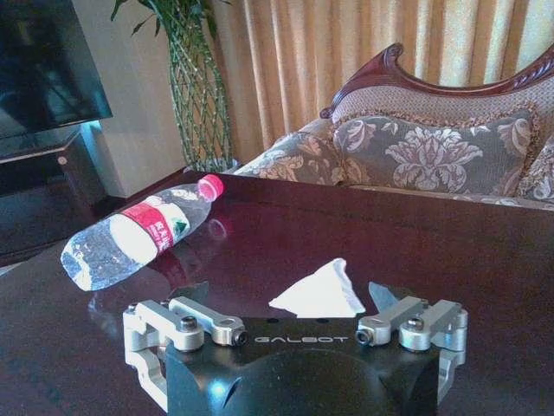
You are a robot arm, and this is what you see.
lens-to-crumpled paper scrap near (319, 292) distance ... 266 mm
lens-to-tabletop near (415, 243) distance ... 339 mm
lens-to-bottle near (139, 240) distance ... 344 mm
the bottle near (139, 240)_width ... 61 mm
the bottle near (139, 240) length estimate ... 211 mm
